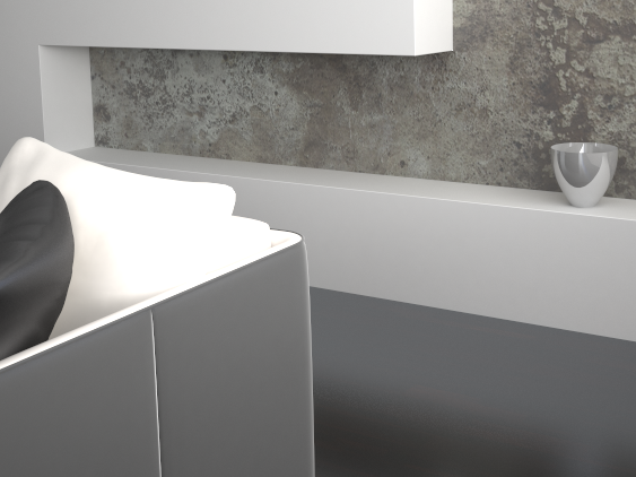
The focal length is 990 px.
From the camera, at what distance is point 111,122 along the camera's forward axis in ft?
15.0

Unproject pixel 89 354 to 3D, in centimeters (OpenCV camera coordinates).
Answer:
(-30, 15, 138)

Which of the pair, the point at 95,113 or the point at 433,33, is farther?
the point at 95,113

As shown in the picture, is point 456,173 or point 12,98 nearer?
point 456,173

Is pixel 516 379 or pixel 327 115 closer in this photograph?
pixel 516 379

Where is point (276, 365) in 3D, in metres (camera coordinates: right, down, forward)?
(-0.07, 0.22, 1.76)

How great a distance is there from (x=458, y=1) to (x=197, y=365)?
2.26m

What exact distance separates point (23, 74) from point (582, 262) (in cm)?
262

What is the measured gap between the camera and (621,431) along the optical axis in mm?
2503

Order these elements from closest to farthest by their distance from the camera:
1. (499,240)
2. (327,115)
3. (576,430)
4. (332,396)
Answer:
(576,430)
(332,396)
(499,240)
(327,115)

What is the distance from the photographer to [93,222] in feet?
5.41

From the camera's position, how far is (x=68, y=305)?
1653 mm

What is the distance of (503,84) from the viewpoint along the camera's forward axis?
3.44 meters

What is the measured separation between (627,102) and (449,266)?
82 centimetres

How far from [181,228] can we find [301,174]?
2271 millimetres

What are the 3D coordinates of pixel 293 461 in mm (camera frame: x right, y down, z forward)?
(-42, 395, 1848)

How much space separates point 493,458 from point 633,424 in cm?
41

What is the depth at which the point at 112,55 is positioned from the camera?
4486mm

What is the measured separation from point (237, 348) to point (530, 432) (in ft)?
3.70

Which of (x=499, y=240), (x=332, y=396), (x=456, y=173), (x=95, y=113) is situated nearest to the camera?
(x=332, y=396)

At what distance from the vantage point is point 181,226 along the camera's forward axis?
1611 millimetres

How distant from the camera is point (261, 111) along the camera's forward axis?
4077mm

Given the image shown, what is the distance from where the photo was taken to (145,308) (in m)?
1.47
